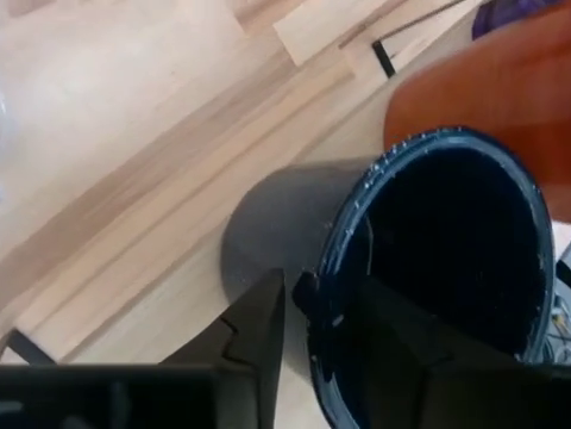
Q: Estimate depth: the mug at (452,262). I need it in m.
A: 0.152 meters
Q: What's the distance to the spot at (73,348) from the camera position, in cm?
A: 27.5 centimeters
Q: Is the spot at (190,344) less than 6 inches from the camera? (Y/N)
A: Y
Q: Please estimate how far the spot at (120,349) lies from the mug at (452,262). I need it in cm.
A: 25.1 centimeters
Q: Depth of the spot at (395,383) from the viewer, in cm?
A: 7.2 centimeters
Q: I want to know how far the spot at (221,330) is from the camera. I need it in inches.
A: 2.7 inches
